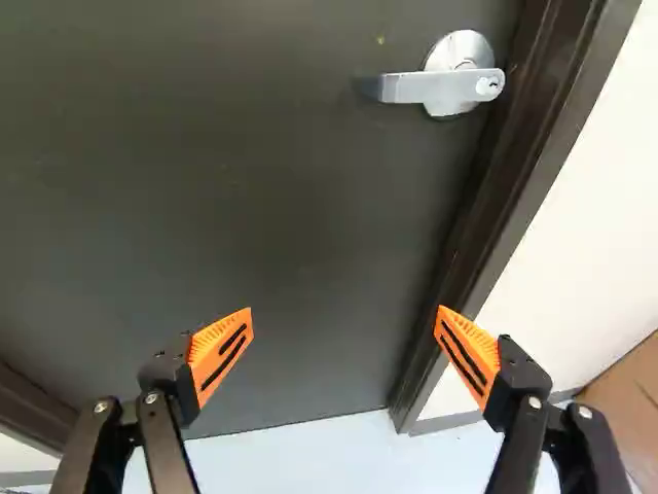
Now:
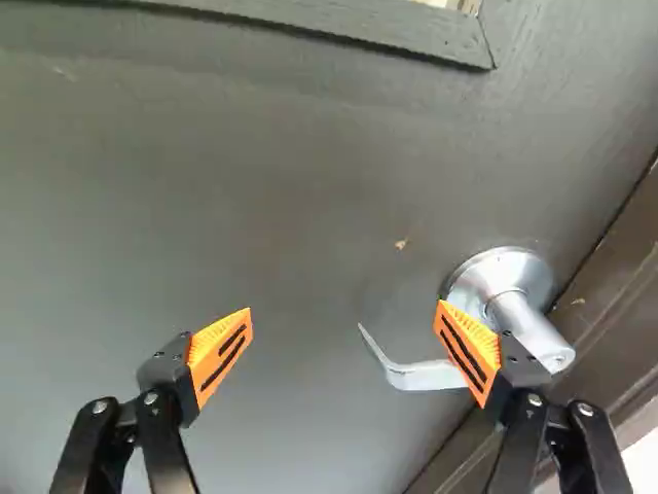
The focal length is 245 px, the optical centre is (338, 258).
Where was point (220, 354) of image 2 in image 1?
on the gripper
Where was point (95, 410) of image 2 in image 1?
on the gripper
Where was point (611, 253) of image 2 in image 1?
[529, 21]
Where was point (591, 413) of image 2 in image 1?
on the gripper
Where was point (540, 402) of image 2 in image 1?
on the gripper
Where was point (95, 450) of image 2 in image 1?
on the gripper
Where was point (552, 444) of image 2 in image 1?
on the gripper
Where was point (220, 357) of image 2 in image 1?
on the gripper
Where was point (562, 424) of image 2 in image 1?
on the gripper
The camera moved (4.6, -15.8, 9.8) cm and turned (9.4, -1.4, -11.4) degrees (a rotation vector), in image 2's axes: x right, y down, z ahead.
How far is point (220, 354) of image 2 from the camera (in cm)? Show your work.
Same point in image 1: it moves with the camera, so can't triangulate
Estimated depth: about 14.6 cm
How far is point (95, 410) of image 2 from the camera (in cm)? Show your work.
Same point in image 1: it moves with the camera, so can't triangulate
Estimated depth: about 9.7 cm
